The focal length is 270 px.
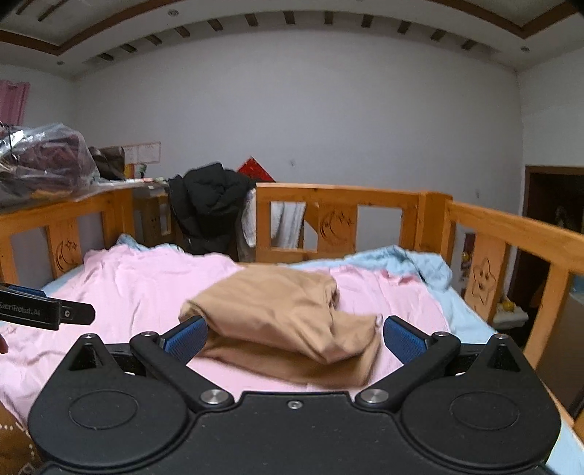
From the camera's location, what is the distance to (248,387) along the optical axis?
316mm

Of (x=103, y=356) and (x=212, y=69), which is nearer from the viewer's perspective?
(x=103, y=356)

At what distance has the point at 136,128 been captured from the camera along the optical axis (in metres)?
2.14

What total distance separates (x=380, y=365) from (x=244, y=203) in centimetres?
91.9

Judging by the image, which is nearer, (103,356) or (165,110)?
(103,356)

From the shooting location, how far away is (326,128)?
6.775ft

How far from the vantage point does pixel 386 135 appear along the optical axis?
80.15 inches

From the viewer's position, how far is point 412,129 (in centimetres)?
200.1

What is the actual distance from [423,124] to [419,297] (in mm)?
2018

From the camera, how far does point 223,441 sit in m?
0.04

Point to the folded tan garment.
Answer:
(288, 311)

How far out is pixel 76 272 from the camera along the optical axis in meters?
0.58

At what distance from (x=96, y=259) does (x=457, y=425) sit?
33.70 inches

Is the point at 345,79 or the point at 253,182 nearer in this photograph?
the point at 253,182

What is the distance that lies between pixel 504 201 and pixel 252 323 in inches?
107.67

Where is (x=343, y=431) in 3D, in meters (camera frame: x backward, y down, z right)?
(-0.044, 0.035, 0.009)

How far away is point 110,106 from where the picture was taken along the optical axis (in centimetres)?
208.2

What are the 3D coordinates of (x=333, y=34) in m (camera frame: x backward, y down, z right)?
(-1.834, -1.899, 0.336)
